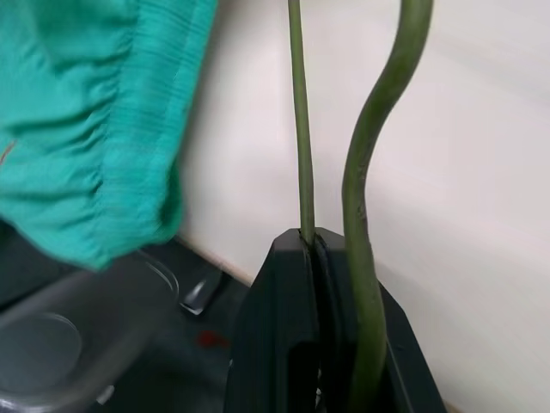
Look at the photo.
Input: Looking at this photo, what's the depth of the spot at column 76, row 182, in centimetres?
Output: Close to 11.1 cm.
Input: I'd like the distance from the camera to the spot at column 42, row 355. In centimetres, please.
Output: Around 22.2 cm.
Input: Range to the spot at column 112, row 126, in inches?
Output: Somewhere near 4.3 in.
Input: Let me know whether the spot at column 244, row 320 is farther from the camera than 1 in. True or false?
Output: True
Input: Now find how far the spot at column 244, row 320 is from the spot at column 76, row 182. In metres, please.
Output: I'd say 0.082 m.
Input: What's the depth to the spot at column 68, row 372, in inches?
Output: It's roughly 8.8 in from the lens.
